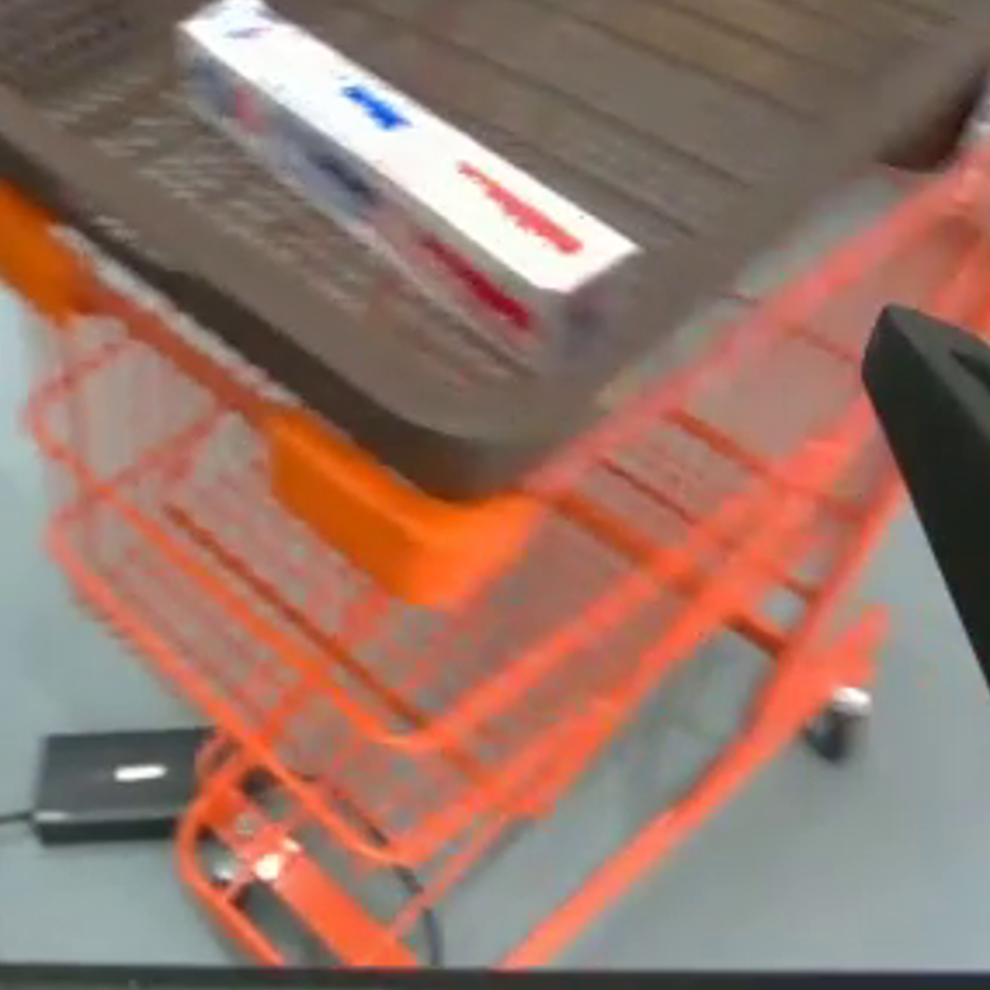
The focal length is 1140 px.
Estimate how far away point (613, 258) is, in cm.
35.9
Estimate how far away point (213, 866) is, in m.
0.912
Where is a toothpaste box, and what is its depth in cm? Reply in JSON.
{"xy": [495, 244], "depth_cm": 36.8}
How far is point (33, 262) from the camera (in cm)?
44.6
